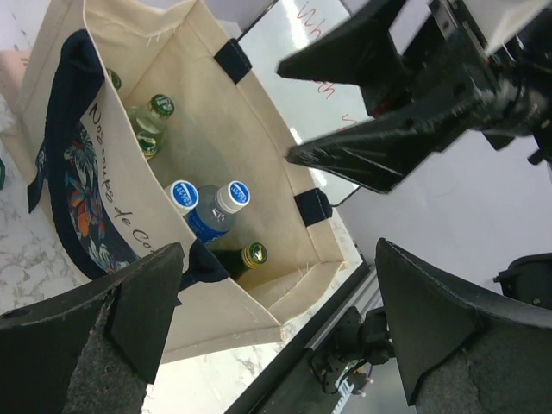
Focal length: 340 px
which way does the green cap at (161, 103) move in the image to get to the bag at (114, 215), up or down? Return JSON.
Answer: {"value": "down"}
How should the gripper move laterally to line up with the Chang bottle at (148, 118): to the right or to the left? Return JSON.
Answer: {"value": "left"}
To be placed on the Chang bottle at (148, 118), does the bag at (114, 215) have to go down or up in the frame? Return JSON.
Answer: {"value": "up"}
Is the claw currently positioned left of the Pocari Sweat bottle at (211, 219)? Return JSON.
Answer: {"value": false}
The green cap at (161, 103) doesn't move. Which direction in the frame, up or down, does the Pocari Sweat bottle at (211, 219) have to travel to reach it? Return JSON.
Answer: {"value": "up"}
Estimate from the photo: is the green bottle at (240, 260) within 130 mm of the gripper's fingertips in a straight line? Return JSON.
Answer: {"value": false}
Is the green cap at (161, 103) to the left or right of the gripper in the image? Return JSON.
Answer: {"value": "left"}
